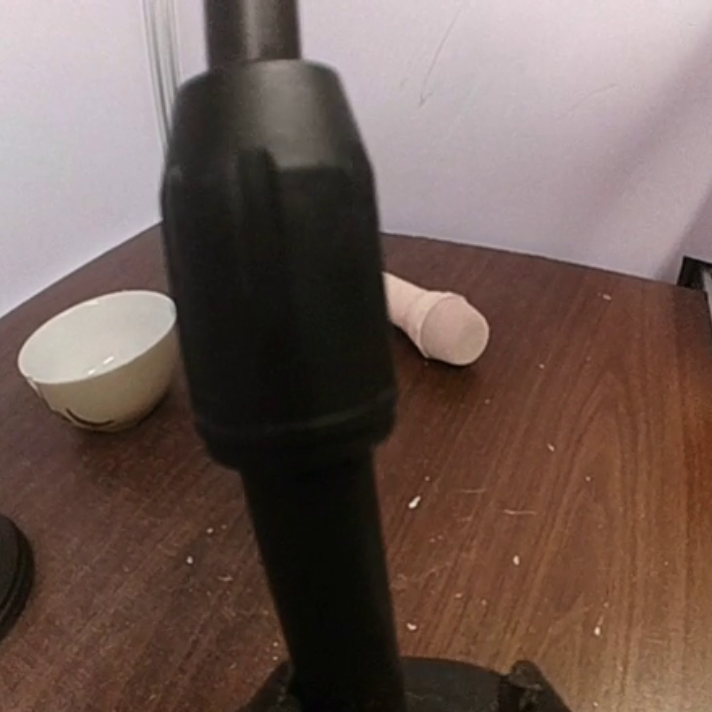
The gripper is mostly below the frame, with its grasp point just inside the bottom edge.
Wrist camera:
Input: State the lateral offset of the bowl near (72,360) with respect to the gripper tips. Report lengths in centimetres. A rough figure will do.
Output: Left: 25cm.
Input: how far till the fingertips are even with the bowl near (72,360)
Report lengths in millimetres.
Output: 267mm.
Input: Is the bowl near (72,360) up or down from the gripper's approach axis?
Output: Down.
